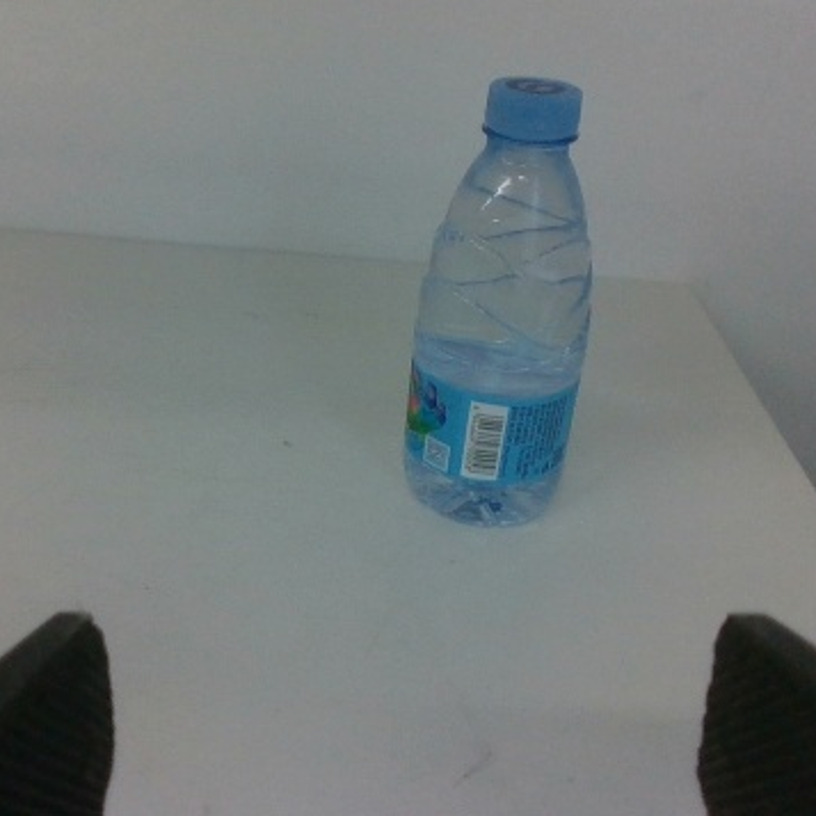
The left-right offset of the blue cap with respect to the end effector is 0.050 m right.
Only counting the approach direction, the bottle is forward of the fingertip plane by 0.260 m.
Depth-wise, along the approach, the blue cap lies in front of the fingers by 0.262 m.
